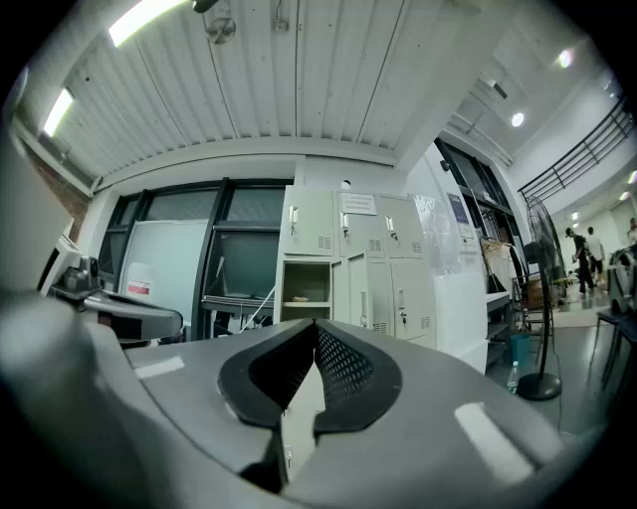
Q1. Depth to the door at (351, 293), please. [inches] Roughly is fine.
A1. 24

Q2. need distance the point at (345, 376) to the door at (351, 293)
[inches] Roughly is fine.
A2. 22

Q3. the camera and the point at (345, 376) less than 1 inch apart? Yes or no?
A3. No

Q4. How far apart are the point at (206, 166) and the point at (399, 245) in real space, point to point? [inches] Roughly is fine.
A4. 88

